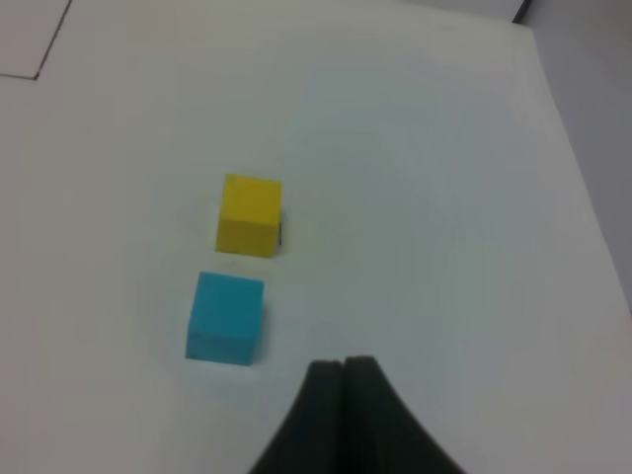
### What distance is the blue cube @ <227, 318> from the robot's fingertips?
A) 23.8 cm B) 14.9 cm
A

